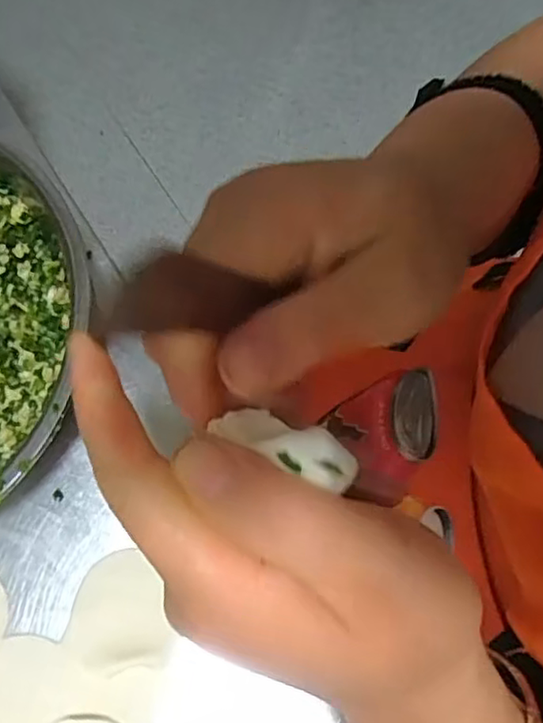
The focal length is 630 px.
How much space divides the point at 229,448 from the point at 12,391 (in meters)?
0.266

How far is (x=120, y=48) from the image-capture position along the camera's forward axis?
4.333 feet

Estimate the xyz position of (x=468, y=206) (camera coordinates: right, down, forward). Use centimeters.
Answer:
(7.2, -5.9, 25.1)

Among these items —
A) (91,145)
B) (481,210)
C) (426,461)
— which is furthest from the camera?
(91,145)

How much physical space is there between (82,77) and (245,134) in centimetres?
36.7

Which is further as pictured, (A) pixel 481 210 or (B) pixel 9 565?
(B) pixel 9 565

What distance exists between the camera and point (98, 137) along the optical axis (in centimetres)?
123.9

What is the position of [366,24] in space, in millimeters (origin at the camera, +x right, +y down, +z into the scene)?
(187, -712, 1381)

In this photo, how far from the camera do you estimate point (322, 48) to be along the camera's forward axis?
4.338ft

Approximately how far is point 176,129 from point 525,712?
1229 millimetres

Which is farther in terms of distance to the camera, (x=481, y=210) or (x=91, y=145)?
(x=91, y=145)

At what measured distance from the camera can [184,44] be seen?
4.322 feet

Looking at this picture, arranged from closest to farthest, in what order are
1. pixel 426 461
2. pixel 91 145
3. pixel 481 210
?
pixel 481 210 → pixel 426 461 → pixel 91 145

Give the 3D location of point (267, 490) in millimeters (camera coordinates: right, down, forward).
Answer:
(-2, 32, 155)

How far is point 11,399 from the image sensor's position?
0.374 m

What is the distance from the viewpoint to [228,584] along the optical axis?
0.518ft

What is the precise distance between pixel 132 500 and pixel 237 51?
1324 millimetres

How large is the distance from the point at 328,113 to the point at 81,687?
118.3 cm

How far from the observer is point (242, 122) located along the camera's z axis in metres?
1.260

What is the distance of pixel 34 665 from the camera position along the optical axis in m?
0.359

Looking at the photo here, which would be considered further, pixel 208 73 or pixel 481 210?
pixel 208 73

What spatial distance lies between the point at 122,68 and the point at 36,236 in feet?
3.488

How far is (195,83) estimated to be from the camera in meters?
1.289
